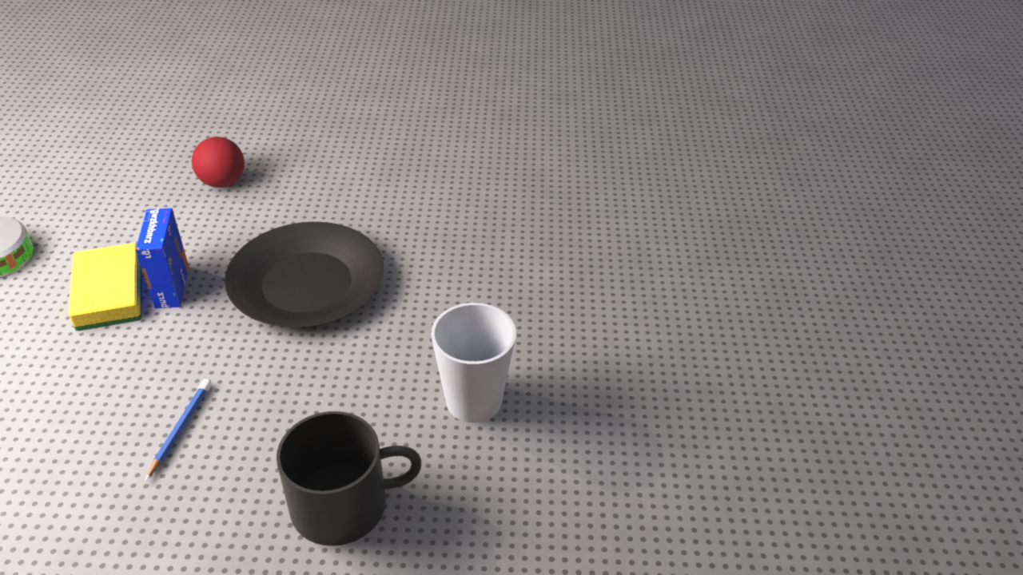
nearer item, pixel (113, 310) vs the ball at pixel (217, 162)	Pixel (113, 310).
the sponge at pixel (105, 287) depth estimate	1055mm.
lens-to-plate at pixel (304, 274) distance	1114mm.
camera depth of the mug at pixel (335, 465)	915mm.
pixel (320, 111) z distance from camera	1377mm.
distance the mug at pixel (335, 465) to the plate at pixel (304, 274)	285mm.
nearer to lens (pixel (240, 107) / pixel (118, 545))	Pixel (118, 545).
